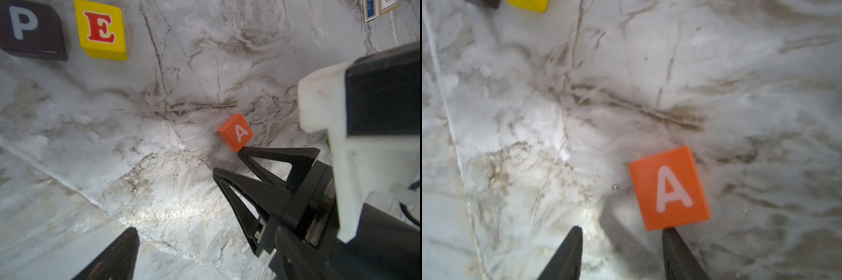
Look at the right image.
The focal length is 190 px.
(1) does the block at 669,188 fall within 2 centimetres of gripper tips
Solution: no
